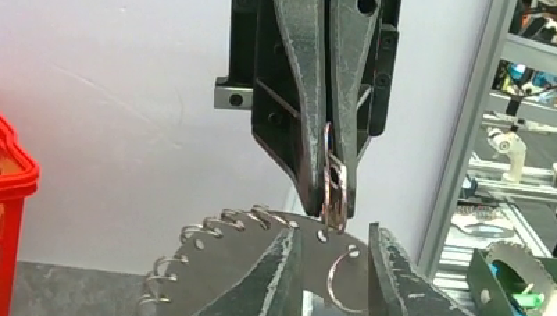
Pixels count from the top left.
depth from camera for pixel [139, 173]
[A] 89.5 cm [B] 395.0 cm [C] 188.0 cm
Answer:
A
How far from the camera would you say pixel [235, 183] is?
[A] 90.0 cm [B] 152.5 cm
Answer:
A
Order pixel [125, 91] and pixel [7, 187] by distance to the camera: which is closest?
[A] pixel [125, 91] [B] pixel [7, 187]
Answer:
B
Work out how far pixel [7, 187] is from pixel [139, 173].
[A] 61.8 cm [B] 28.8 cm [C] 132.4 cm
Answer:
B
